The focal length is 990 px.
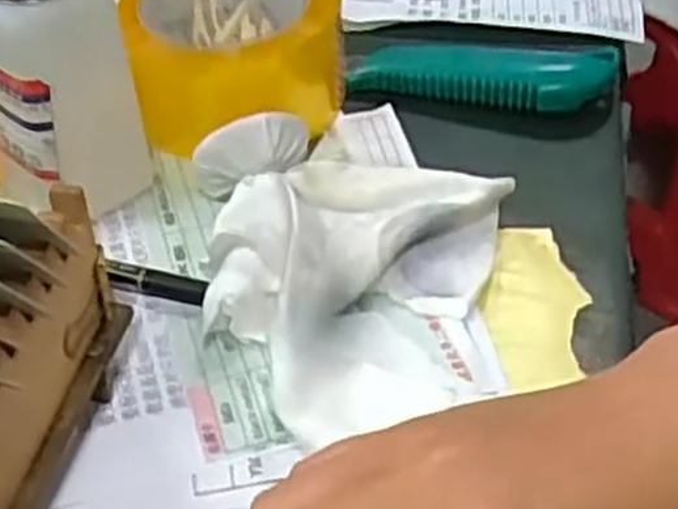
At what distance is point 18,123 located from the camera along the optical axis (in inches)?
15.40

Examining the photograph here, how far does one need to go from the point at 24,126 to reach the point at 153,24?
0.125 m

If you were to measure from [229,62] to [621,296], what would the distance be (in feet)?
0.629

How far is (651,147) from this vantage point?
4.812ft

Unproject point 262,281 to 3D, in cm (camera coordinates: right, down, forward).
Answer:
(-3.0, 1.1, 39.0)

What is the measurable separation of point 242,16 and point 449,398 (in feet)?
0.777

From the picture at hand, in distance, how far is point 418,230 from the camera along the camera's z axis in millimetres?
403

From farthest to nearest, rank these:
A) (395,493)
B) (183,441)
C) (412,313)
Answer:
(412,313) > (183,441) > (395,493)

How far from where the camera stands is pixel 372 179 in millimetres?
420

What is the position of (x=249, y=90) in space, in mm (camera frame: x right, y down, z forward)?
(-40, -73, 441)

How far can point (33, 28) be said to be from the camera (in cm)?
37.2

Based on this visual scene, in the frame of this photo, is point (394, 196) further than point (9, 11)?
Yes

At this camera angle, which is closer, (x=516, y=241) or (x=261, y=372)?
(x=261, y=372)

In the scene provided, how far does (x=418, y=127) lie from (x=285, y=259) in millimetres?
125

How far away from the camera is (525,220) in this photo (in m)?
0.435

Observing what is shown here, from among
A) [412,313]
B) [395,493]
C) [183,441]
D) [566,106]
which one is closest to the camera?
[395,493]

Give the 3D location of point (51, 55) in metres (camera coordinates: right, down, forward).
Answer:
(-0.112, -0.077, 0.383)

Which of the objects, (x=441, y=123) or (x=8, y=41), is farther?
(x=441, y=123)

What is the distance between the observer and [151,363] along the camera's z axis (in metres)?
0.378

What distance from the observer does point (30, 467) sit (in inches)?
12.47

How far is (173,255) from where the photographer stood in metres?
0.419

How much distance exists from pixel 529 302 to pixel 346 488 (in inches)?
7.04
